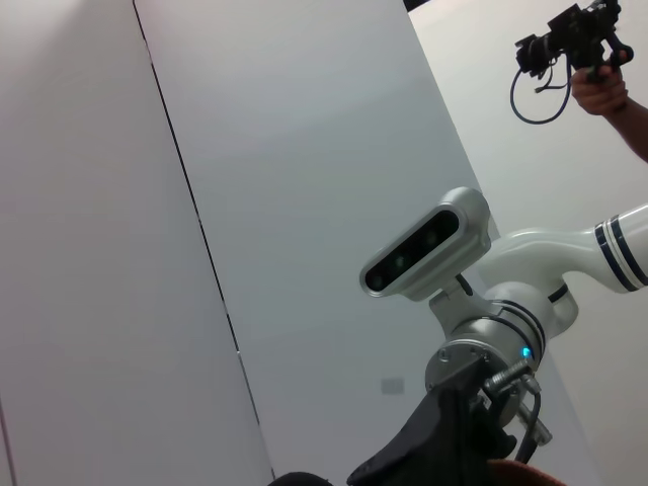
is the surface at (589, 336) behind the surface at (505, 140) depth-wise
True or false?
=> False
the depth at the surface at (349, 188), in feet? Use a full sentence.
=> By my estimate, the surface at (349, 188) is 3.1 ft from the camera.
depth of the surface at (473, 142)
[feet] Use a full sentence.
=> From where the picture was taken, the surface at (473, 142) is about 5.8 ft away.
